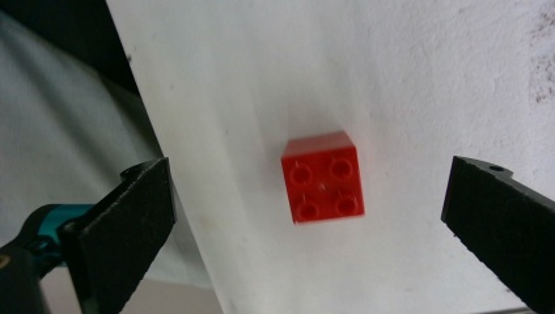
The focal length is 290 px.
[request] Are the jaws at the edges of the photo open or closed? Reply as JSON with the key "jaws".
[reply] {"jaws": "open"}
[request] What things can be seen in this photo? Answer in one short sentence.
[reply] A red toy brick on a white surface, two black gripper fingers and a greyish area at the left are in view.
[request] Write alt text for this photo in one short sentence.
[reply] A red toy brick with four studs sits on a white surface between the black fingers of a gripper.
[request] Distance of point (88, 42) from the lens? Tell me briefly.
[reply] Depth: 9.5 inches.
